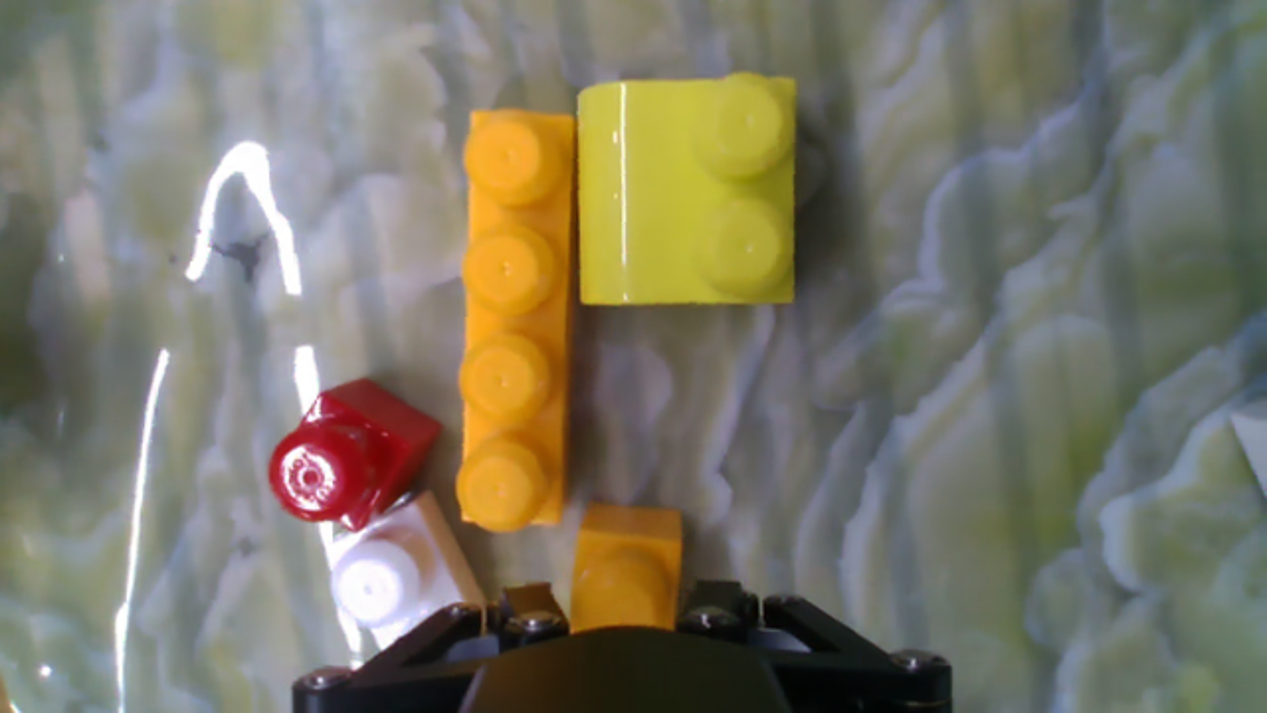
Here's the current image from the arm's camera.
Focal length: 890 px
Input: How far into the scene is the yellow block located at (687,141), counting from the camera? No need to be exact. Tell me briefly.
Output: The yellow block located at (687,141) sits 25 cm from the camera.
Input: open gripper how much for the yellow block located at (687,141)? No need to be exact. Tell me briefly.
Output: The physical width of the yellow block located at (687,141) comes out to 6 cm.
